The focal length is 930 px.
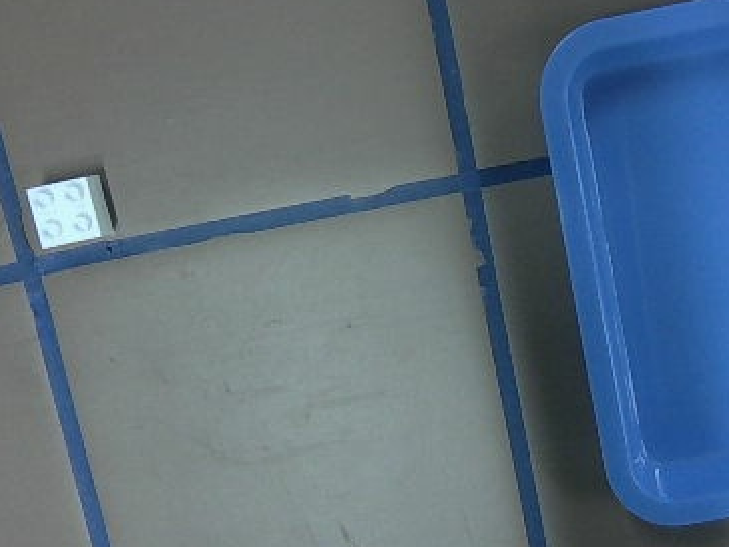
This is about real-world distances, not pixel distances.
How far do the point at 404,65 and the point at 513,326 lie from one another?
0.497 ft

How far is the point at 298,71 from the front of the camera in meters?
0.493

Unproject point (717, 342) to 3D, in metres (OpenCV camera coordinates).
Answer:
(0.193, 0.038, 0.493)

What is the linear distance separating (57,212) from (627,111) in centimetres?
30.0

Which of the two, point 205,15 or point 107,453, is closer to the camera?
point 205,15

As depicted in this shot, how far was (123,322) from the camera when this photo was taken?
1.710ft

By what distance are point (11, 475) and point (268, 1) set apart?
0.975 feet

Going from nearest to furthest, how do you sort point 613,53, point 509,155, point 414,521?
point 613,53, point 509,155, point 414,521

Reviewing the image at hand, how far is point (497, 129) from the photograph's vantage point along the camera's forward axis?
0.488 meters

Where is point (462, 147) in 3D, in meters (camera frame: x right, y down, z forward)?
(0.052, -0.067, 0.492)

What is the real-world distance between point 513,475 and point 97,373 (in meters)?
0.236

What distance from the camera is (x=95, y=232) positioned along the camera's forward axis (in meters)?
0.494

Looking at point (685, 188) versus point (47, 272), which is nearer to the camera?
point (685, 188)

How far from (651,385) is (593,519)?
84mm

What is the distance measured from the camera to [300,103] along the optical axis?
49.5 cm

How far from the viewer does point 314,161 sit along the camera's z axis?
49.9 centimetres

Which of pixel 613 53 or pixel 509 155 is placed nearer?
pixel 613 53

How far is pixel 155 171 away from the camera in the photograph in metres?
0.507

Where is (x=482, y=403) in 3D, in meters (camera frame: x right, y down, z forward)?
(0.065, 0.072, 0.511)

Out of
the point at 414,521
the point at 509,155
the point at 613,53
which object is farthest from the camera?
the point at 414,521

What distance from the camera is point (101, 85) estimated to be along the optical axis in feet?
1.650

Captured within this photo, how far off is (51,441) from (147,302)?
0.097 meters

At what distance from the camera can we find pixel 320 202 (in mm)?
502
